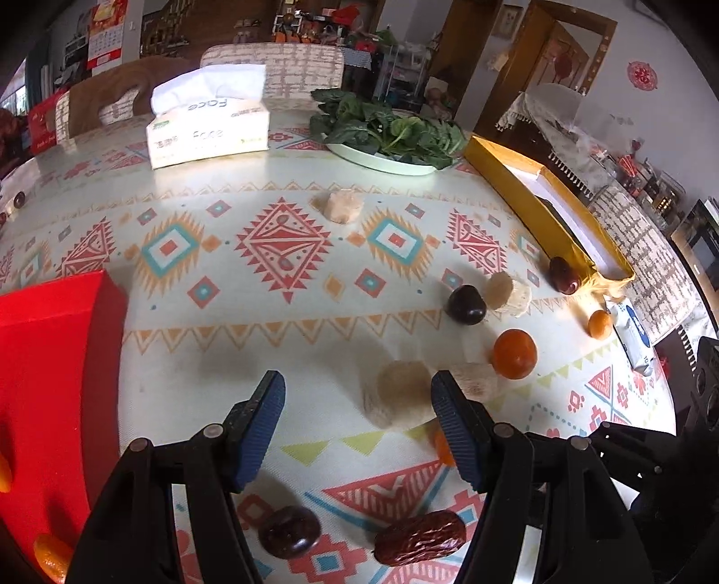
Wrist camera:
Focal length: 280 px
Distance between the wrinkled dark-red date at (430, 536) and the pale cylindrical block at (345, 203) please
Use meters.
0.226 meters.
